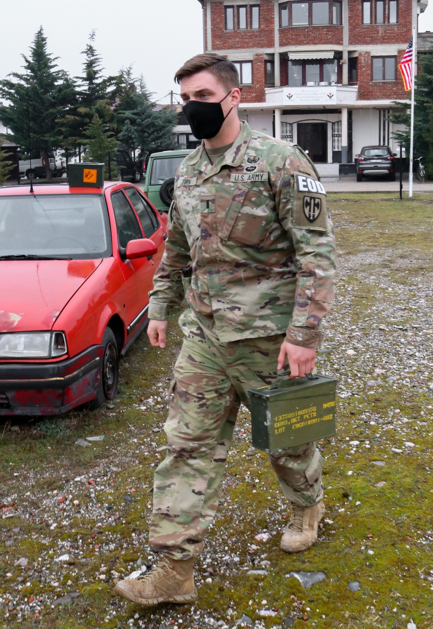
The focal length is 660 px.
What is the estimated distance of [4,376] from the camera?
13.3 feet

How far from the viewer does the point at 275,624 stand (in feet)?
8.34

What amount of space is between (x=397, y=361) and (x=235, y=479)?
258 cm

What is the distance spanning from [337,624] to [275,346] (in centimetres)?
109

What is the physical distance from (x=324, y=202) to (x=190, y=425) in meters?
1.03

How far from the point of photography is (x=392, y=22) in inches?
1526

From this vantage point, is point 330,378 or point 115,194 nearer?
point 330,378

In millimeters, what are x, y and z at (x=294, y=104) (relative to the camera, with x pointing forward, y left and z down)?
(37938, -4507, -12086)

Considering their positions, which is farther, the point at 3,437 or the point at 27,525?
the point at 3,437

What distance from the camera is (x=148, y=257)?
6.02 m

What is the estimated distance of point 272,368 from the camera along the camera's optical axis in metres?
2.70

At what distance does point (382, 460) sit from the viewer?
3.96m

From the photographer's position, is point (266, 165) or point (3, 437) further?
point (3, 437)

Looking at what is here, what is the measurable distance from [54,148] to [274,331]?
38589 mm

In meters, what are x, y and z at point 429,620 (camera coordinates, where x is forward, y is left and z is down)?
(2.48, -0.80, 1.16)

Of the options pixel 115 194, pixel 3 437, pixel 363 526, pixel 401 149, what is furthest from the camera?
pixel 401 149

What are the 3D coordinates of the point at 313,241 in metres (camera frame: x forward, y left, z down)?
(2.48, -0.37, -0.27)

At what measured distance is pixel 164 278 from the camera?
304 cm

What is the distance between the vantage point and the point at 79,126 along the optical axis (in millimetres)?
37844

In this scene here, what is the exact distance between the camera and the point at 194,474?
8.77 feet

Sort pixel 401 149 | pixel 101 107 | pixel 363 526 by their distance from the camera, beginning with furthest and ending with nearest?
pixel 101 107
pixel 401 149
pixel 363 526

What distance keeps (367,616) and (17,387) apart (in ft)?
8.12

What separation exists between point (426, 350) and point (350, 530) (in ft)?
10.8
